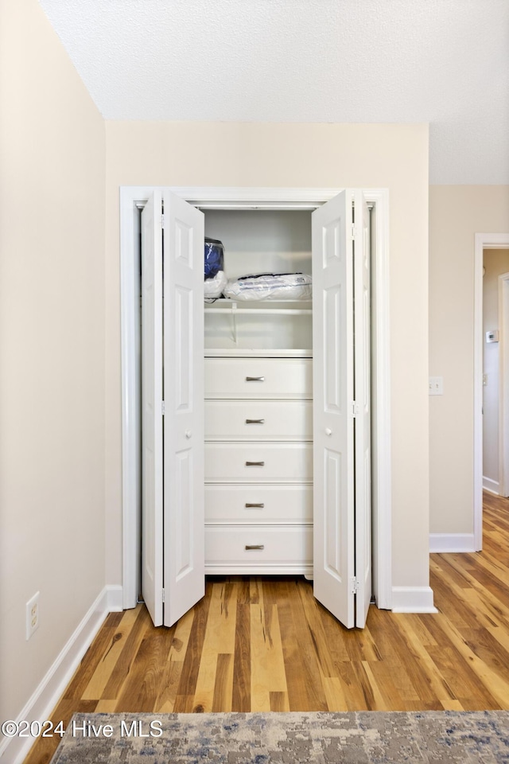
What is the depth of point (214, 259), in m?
2.787
